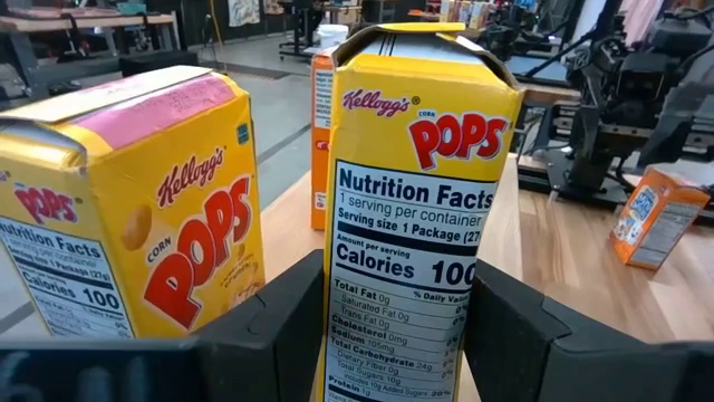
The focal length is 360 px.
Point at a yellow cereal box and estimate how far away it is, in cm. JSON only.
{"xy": [427, 95], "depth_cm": 6.9}
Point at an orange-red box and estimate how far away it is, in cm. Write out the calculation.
Location: (667, 200)
Opposite edges: (629, 264), (682, 177)
Apparent span = sqrt((682 - 629)^2 + (264 - 177)^2) = 102 px
Physical span: about 12.9 cm
Distance from the camera = focal length * physical span / apparent span = 360 * 12.9 / 102 = 45.5 cm
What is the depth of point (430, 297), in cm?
8.1
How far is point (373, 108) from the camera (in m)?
0.072
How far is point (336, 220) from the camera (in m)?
0.083
